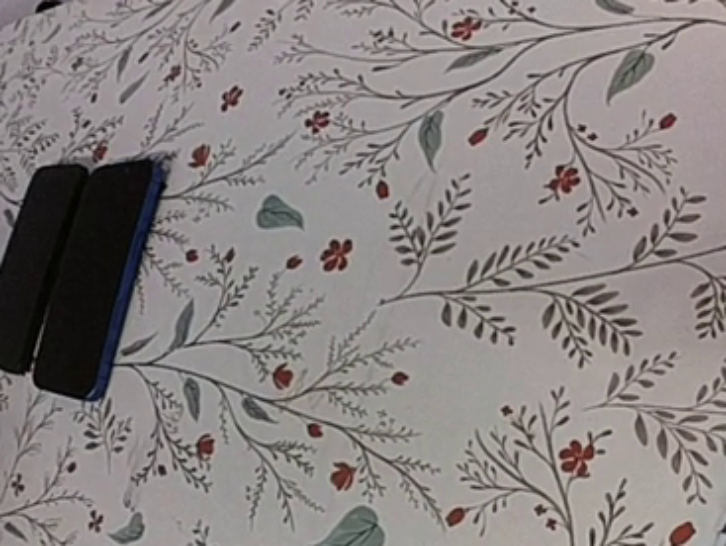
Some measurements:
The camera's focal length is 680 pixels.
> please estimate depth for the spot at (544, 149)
Maybe 11.0 in.
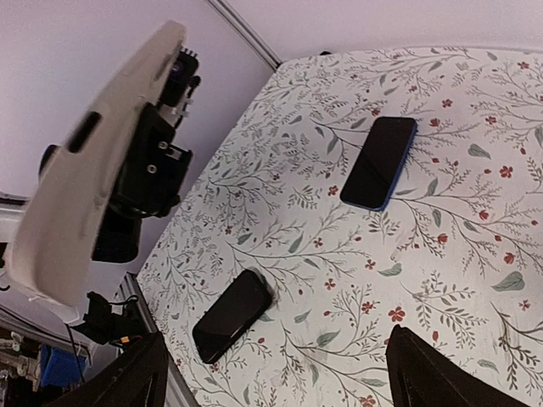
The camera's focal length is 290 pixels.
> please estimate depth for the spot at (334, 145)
Maybe 17.6 in.
